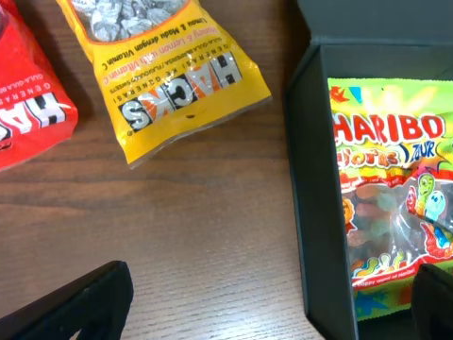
Would a robot be mistaken if it reported that the yellow packet at (179,78) appears right of the crinkled red packet at (20,110) in the camera image? no
If I tell you to grab whichever is farther left in the image, which do you take, the Haribo packet at (395,114) or the crinkled red packet at (20,110)? the crinkled red packet
Viewing this photo the right way up, on which side of the Haribo packet at (395,114) does the yellow packet at (179,78) appear: right or left? left
